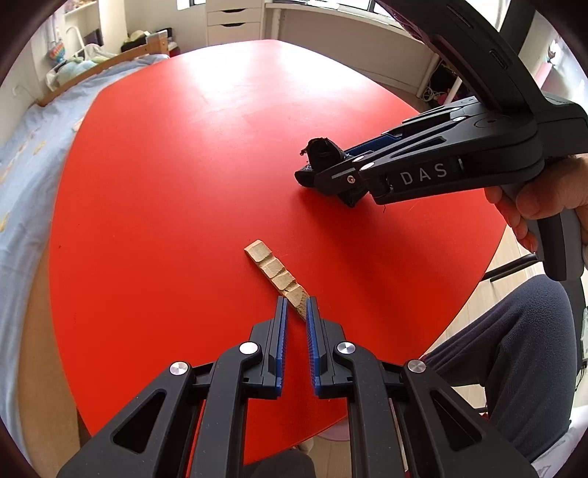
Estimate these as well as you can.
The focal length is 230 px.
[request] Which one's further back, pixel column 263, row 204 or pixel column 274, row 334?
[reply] pixel column 263, row 204
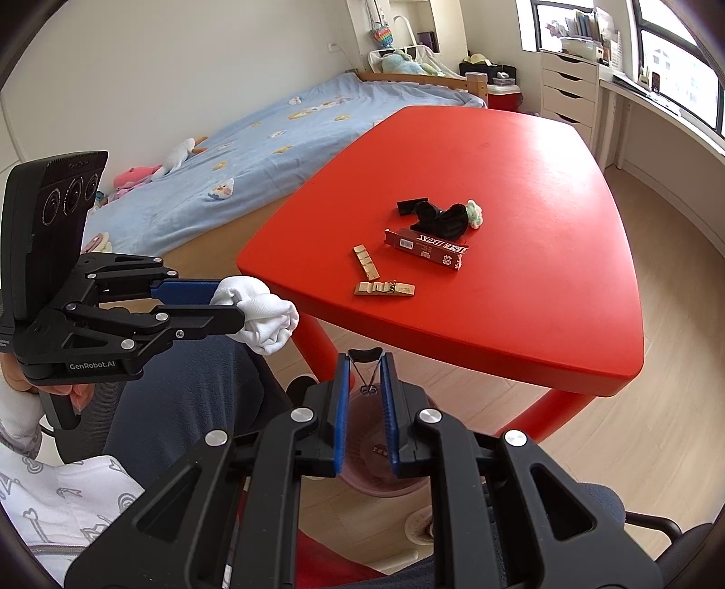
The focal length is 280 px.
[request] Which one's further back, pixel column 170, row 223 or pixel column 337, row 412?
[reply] pixel column 170, row 223
